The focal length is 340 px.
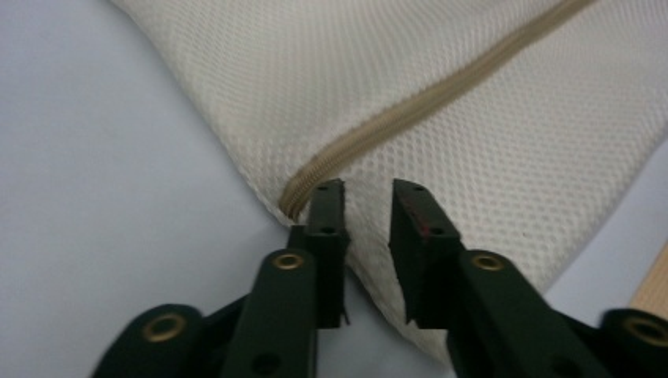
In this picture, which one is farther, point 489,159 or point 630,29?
point 630,29

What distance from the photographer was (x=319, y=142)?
0.120 m

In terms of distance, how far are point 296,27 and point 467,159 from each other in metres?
0.109

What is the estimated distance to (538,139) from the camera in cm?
15.3

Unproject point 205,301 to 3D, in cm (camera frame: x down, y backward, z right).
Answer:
(3.9, -11.9, -4.5)

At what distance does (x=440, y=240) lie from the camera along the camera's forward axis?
2.89 inches

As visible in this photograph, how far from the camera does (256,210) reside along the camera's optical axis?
127mm

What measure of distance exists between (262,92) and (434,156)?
77mm

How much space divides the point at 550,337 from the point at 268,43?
16.3cm

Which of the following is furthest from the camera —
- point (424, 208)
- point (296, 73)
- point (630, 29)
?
point (630, 29)

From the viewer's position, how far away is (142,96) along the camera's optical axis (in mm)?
150

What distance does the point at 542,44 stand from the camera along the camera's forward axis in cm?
19.4

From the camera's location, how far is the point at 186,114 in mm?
151

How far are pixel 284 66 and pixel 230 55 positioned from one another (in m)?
0.025

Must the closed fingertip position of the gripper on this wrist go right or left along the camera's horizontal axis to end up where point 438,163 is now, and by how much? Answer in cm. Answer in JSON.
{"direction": "right", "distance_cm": 3.1}

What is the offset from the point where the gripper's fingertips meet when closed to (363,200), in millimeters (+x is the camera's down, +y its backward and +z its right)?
(-4, -2, 0)

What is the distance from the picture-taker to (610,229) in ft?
0.526

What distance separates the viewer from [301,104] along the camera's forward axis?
141mm

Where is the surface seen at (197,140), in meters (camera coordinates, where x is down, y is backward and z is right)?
(-0.021, -0.147, -0.059)

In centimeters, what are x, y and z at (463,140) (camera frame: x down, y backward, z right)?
(-2.0, -14.4, 5.5)

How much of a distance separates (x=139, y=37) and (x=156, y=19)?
0.47 inches

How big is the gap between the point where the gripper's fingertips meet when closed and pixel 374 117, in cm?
4.0

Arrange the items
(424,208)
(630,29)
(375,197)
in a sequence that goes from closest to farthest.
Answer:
(424,208) → (375,197) → (630,29)

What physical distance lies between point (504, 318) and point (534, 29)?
0.652 feet

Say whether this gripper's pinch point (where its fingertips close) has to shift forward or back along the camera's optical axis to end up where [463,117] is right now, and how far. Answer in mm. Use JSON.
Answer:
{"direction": "forward", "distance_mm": 41}

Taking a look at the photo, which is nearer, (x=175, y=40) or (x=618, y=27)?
(x=175, y=40)
